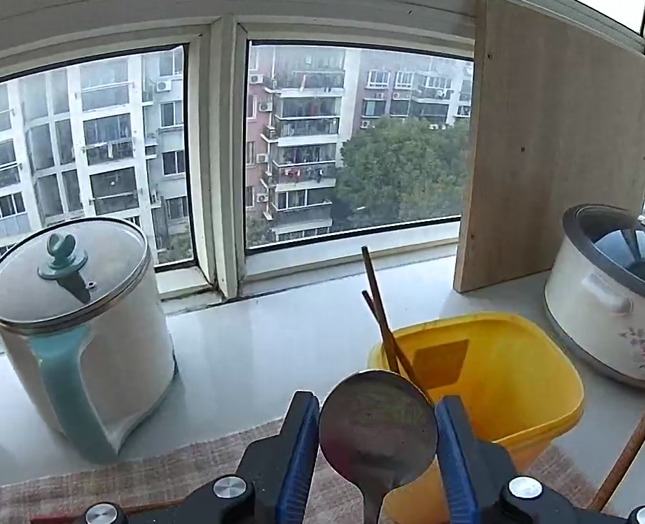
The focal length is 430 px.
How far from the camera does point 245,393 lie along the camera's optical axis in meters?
0.421

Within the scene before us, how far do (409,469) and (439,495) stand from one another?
19.0 cm

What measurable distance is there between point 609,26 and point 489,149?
0.478 m

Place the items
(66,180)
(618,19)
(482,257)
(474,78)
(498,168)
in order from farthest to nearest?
(618,19)
(482,257)
(498,168)
(474,78)
(66,180)

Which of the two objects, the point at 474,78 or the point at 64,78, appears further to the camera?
the point at 474,78

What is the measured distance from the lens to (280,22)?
1.348 ft

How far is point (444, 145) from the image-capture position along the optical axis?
644 mm

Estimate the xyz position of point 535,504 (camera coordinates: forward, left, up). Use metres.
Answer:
(0.064, -0.039, -0.045)

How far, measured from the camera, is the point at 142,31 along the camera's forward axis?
362 millimetres

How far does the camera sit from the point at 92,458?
294 mm

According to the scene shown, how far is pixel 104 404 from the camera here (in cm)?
31.6

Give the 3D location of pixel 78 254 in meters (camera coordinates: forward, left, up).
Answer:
(0.344, 0.221, 0.011)

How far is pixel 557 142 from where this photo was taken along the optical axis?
562 mm

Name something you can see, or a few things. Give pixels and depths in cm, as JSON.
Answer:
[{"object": "metal spoon", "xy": [375, 471], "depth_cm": 10.3}, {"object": "wooden board", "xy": [553, 150], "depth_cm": 56.6}, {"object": "flowered rice cooker", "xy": [628, 297], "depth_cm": 37.9}, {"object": "yellow tub", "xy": [495, 394], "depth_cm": 34.8}]

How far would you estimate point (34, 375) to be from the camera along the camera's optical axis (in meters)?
0.291

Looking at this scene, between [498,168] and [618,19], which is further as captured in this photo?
[618,19]

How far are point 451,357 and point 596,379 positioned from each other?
0.878ft

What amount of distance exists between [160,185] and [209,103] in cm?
12.8
